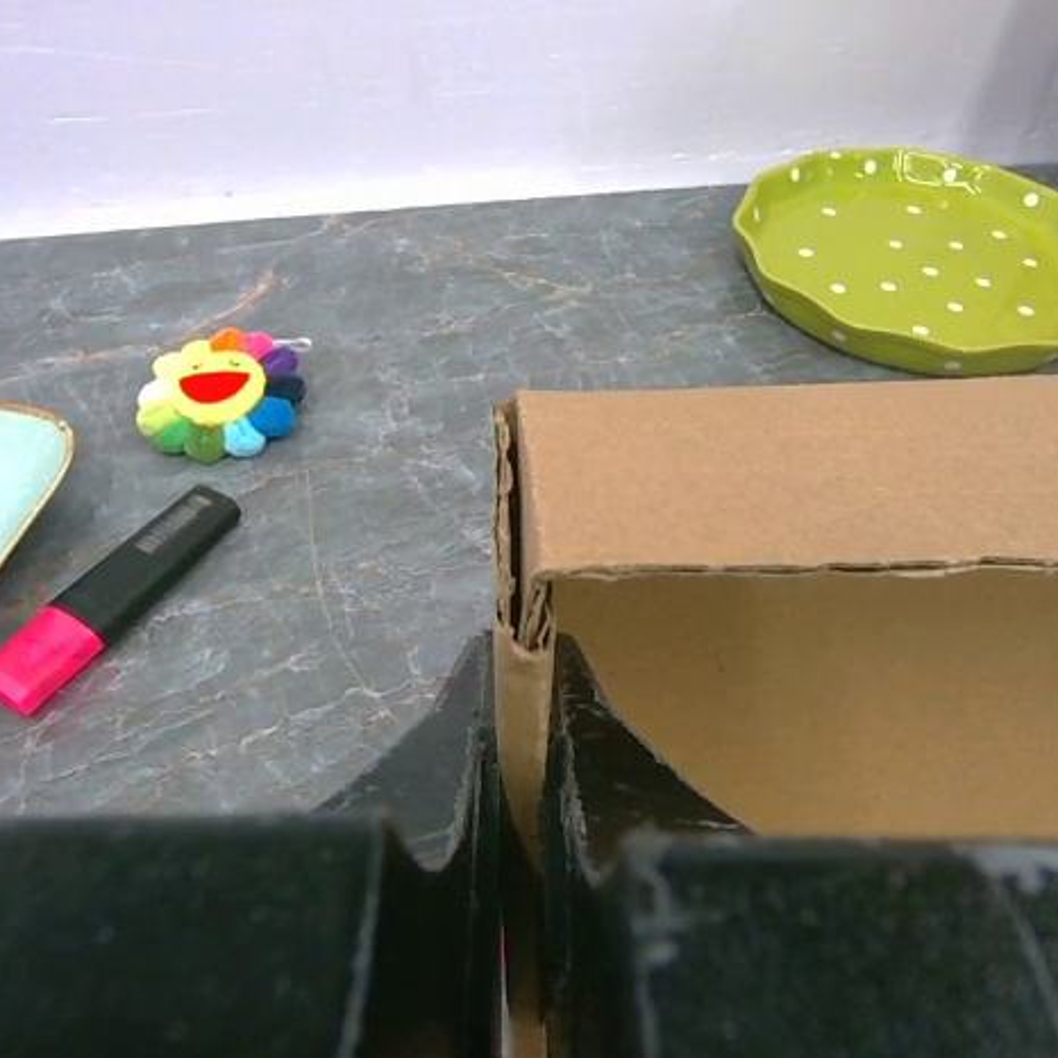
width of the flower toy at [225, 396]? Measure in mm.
Approx. 66 mm.

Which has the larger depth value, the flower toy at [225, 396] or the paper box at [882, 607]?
The flower toy.

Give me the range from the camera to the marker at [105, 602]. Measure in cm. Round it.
Approx. 31 cm.

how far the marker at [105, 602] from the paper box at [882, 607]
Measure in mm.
Approx. 255 mm.

